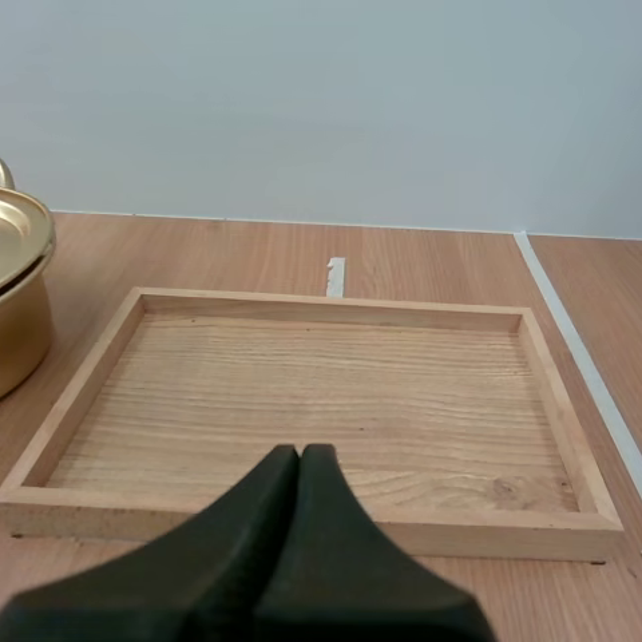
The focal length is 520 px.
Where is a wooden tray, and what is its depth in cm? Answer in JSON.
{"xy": [443, 407], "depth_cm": 28.5}
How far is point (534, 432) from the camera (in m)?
0.274
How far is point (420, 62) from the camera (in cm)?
38.1
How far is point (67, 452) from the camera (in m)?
0.248
